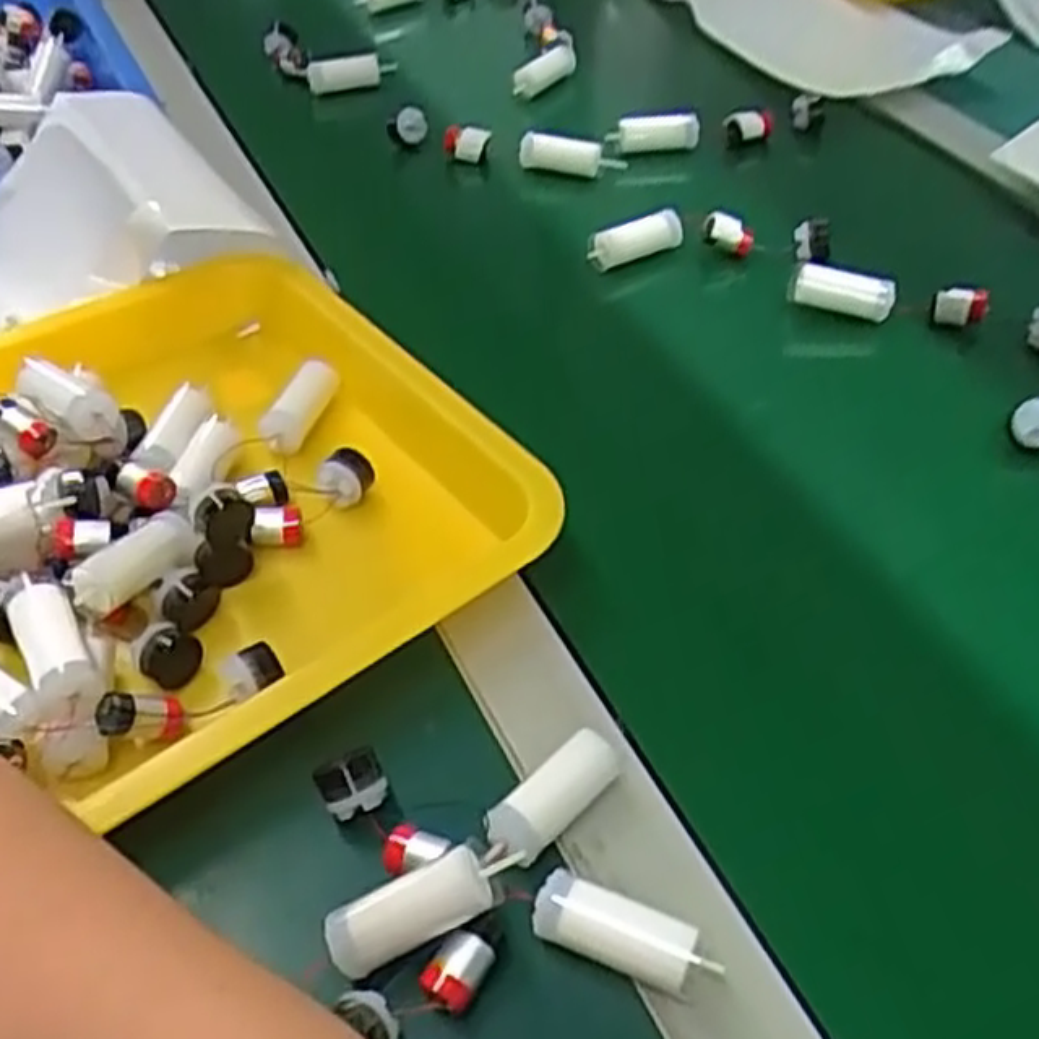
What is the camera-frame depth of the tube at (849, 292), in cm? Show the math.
Edge pixels: (792, 279), (895, 304)
Physical size parallel to the image plane ≈ 5.6 cm
Size in the image = √((895 - 792)² + (304 - 279)²) = 106 px
Focal length ≈ 1090 px
Distance from the camera = focal length × physical size / size in the image = 1090 × 5.6 / 106 = 57.6 cm
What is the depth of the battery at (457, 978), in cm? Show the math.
Edge pixels: (482, 937), (435, 1008)
Physical size parallel to the image plane ≈ 2.5 cm
Size in the image = √((482 - 435)² + (1008 - 937)²) = 85 px
Distance from the camera = focal length × physical size / size in the image = 1090 × 2.5 / 85 = 32.1 cm
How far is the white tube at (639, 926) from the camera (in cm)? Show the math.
Edge pixels: (537, 892), (725, 974)
Physical size parallel to the image plane ≈ 6.2 cm
Size in the image = √((725 - 537)² + (974 - 892)²) = 205 px
Distance from the camera = focal length × physical size / size in the image = 1090 × 6.2 / 205 = 33.0 cm
